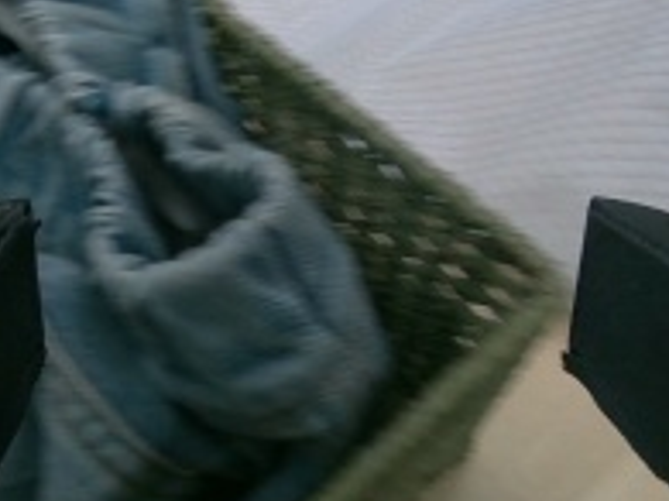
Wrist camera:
- I'm trying to figure out if the spot at (x=495, y=475) or the spot at (x=90, y=423) is closer to the camera. Which?
= spot at (x=90, y=423)
- Along the viewing direction, how far away is the spot at (x=571, y=454) (mm)? Leave out the unit.
= 265
- Is the spot at (x=111, y=461) at a shallower depth than the spot at (x=512, y=159)?
= Yes.
- How far from the camera would you say the spot at (x=650, y=173) is (mm)? Leave out the unit.
= 330
- Please estimate how far the spot at (x=512, y=159) lies from the spot at (x=111, y=461). Report lengths in mm. Leave out the unit.
= 217
